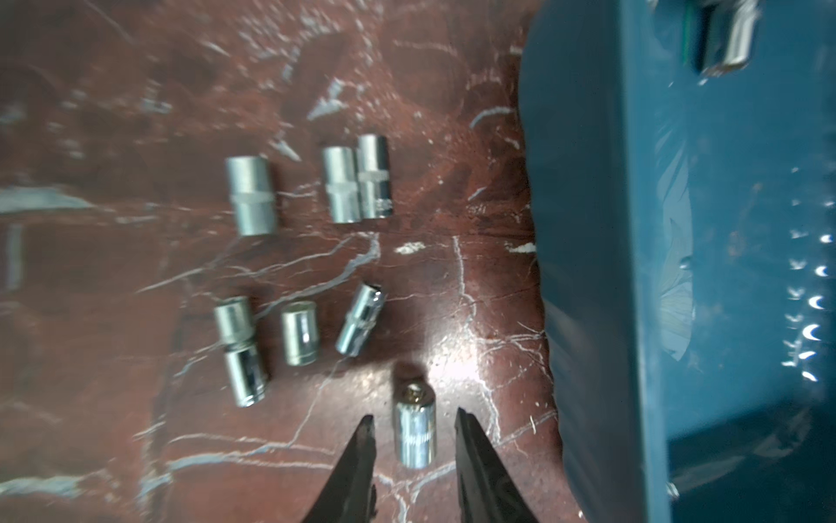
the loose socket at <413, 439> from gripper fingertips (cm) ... 2.9
